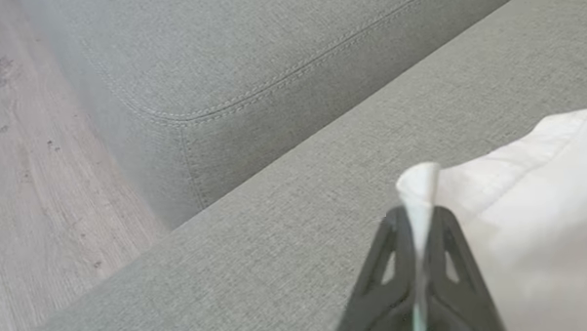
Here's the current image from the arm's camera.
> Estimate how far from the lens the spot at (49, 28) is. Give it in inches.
About 25.8 in from the camera.
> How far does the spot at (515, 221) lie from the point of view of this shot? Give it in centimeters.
About 11.2 cm.
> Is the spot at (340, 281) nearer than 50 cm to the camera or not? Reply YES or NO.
YES
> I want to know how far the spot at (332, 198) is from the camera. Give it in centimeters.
26.2 cm.
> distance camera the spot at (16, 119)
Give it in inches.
Maybe 44.3 in.
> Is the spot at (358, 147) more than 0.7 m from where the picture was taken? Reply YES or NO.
NO
